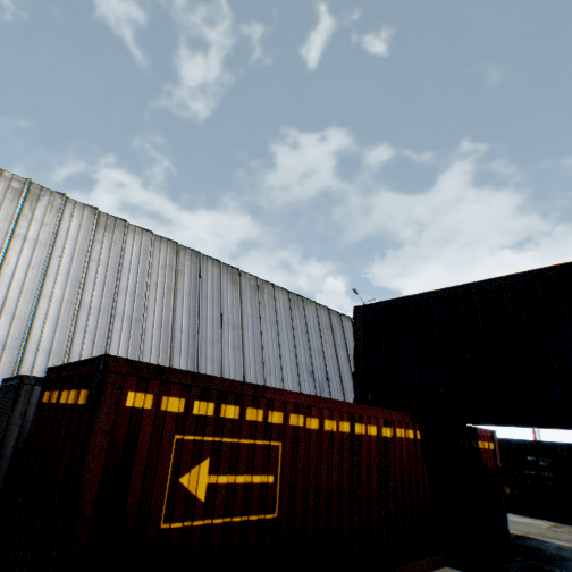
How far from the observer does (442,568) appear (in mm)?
7818

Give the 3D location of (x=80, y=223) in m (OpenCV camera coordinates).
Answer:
(-9.27, -2.80, 15.66)

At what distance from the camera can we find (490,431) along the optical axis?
11605 mm

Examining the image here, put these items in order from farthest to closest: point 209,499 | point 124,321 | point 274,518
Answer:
point 124,321, point 274,518, point 209,499

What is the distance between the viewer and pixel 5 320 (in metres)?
11.9

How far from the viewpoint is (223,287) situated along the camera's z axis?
2057cm

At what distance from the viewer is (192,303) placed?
18.4 metres

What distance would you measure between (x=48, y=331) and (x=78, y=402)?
1081cm

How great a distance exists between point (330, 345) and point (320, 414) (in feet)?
65.5

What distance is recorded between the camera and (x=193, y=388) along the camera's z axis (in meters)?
4.63

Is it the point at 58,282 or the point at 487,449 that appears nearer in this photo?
the point at 487,449

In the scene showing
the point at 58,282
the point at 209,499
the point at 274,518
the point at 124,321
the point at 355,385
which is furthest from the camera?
the point at 124,321

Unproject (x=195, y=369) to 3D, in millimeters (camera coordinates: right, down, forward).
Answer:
(-4302, 3988, 16810)

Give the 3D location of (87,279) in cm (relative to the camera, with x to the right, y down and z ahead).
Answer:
(-843, -24, 1479)

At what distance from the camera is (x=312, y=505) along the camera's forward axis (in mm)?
5675

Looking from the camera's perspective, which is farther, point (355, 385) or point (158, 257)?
point (158, 257)

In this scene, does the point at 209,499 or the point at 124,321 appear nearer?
the point at 209,499

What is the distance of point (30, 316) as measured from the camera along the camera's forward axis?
494 inches

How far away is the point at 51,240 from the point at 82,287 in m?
2.38

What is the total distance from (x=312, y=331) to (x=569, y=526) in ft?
49.4

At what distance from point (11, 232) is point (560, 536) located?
22095 mm

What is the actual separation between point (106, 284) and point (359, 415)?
41.6ft

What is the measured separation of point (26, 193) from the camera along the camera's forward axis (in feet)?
47.4
